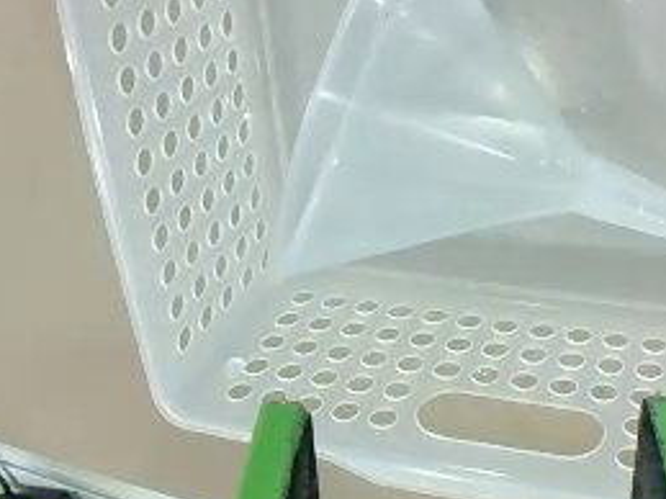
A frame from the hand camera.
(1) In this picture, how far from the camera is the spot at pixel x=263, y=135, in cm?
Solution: The depth is 30.4cm.
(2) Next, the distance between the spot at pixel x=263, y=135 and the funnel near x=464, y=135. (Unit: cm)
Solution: Straight line: 6.7cm.
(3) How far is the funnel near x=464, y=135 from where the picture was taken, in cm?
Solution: 28.2cm.
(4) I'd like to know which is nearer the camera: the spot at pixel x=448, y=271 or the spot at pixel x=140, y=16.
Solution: The spot at pixel x=140, y=16 is closest.
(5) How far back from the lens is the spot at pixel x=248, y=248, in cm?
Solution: 30.8cm.
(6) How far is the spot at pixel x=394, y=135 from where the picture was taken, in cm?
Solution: It's about 29.2cm away.
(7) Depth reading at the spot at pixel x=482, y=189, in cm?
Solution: 28.9cm from the camera.
